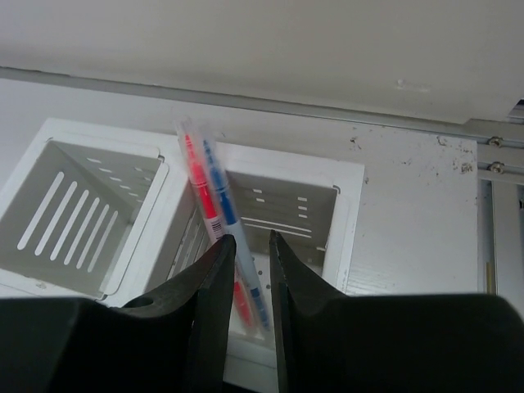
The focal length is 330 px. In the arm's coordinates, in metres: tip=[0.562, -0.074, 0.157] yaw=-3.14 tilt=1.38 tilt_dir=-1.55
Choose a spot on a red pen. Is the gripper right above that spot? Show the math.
Red pen: pixel (196, 175)
Where the gripper would land: (262, 269)
Error right in the picture: about -0.027 m
Error up in the picture: about 0.033 m
Picture right, in the arm's axes = (cos(yaw), sin(yaw)) = (cos(-3.14), sin(-3.14)) = (-1.000, -0.002)
Picture up, in the arm's axes = (-sin(yaw), cos(yaw)) = (0.002, -1.000)
Move = error right * picture right + error up * picture up = -0.027 * (-1.000, -0.002) + 0.033 * (0.002, -1.000) = (0.027, -0.033) m
Target = tip + move = (0.562, -0.074) + (0.027, -0.033) = (0.589, -0.107) m
Distance to move = sqrt(0.027^2 + (-0.033)^2) = 0.043 m
Lined up (within 0.02 m)? 0.043 >= 0.02, so no
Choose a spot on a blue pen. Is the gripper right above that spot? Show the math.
Blue pen: pixel (219, 185)
Where the gripper would land: (262, 269)
Error right in the picture: about -0.016 m
Error up in the picture: about 0.029 m
Picture right, in the arm's axes = (cos(yaw), sin(yaw)) = (cos(-3.14), sin(-3.14)) = (-1.000, -0.002)
Picture up, in the arm's axes = (-sin(yaw), cos(yaw)) = (0.002, -1.000)
Move = error right * picture right + error up * picture up = -0.016 * (-1.000, -0.002) + 0.029 * (0.002, -1.000) = (0.016, -0.029) m
Target = tip + move = (0.562, -0.074) + (0.016, -0.029) = (0.578, -0.103) m
Distance to move = sqrt(0.016^2 + (-0.029)^2) = 0.033 m
Lined up (within 0.02 m)? 0.033 >= 0.02, so no
